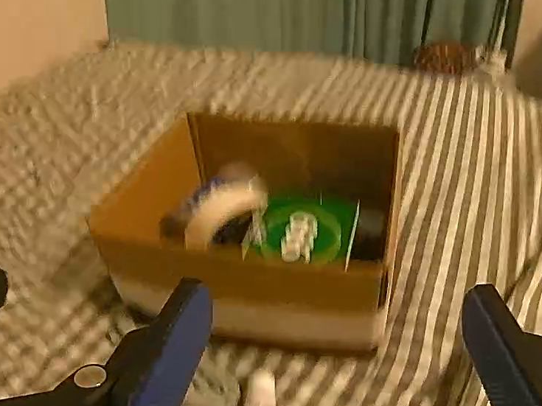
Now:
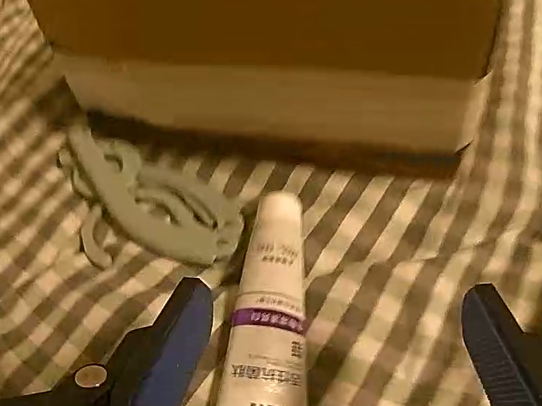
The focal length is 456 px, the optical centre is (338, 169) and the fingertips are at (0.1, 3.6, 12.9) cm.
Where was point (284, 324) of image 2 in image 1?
out of view
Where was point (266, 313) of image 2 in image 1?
out of view
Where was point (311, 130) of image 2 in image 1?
[279, 334]
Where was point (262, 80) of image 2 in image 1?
[250, 309]
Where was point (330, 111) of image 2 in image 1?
[291, 325]
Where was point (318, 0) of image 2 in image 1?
[280, 278]
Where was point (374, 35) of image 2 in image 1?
[314, 294]
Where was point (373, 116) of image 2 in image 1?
[317, 329]
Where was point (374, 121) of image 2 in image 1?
[318, 331]
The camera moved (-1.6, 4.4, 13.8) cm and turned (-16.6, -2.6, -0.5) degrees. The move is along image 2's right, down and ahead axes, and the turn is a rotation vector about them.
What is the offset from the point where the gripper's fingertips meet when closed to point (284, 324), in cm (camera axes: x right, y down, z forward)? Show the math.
Match in image 1: out of view, so can't triangulate
Depth ≈ 15.5 cm
Right of the camera ≈ -1.9 cm
Down from the camera ≈ 5.5 cm
From the fingertips = (right, down, depth) - fingertips = (-1.9, 5.5, 15.5) - (0.1, 3.6, 12.9) = (-2.0, 1.9, 2.6) cm
Between the fingers? no
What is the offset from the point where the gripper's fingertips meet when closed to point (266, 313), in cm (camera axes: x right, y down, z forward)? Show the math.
Match in image 1: out of view, so can't triangulate
Depth ≈ 15.6 cm
Right of the camera ≈ -2.6 cm
Down from the camera ≈ 5.2 cm
From the fingertips = (right, down, depth) - fingertips = (-2.6, 5.2, 15.6) - (0.1, 3.6, 12.9) = (-2.7, 1.6, 2.7) cm
Between the fingers? no
